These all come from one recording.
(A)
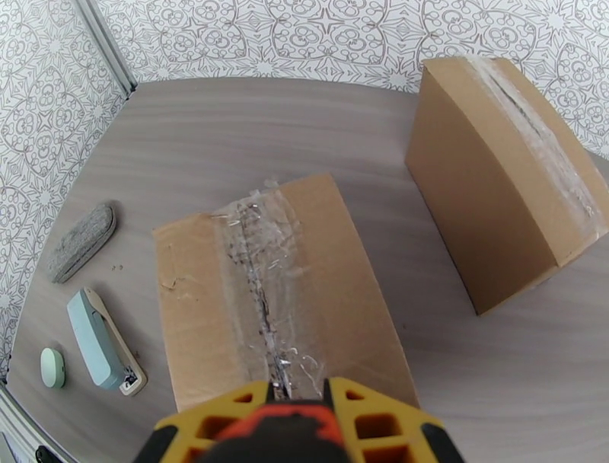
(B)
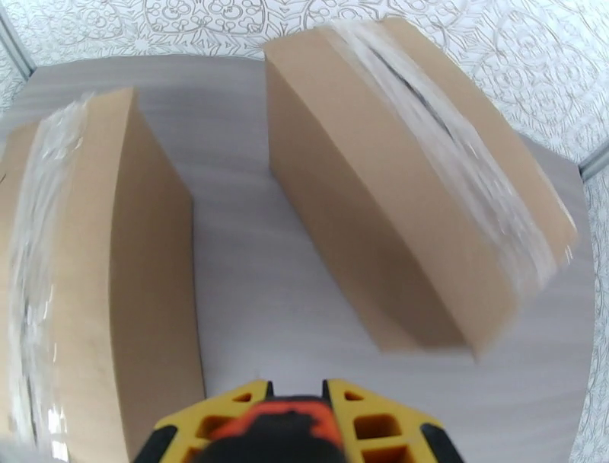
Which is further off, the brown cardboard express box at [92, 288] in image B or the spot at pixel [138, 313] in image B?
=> the spot at pixel [138, 313] in image B
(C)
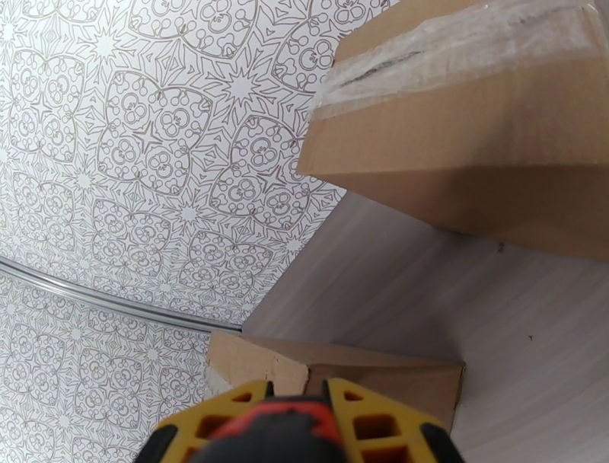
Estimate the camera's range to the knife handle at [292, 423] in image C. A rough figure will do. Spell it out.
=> six centimetres
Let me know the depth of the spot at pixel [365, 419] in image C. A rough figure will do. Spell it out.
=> seven centimetres
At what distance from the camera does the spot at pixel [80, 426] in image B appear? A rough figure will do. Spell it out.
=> eleven centimetres
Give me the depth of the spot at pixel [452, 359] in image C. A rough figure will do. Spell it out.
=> twenty-five centimetres
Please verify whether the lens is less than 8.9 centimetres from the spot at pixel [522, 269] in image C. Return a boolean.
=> false
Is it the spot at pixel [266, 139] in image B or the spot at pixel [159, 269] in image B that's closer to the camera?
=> the spot at pixel [159, 269] in image B
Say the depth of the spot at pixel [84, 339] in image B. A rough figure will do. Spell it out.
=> twelve centimetres
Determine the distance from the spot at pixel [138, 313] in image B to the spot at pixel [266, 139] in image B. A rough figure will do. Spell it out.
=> twenty-five centimetres
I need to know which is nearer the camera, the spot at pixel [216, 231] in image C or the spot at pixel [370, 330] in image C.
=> the spot at pixel [370, 330] in image C
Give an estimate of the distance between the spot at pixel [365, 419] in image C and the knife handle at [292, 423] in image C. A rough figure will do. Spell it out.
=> two centimetres
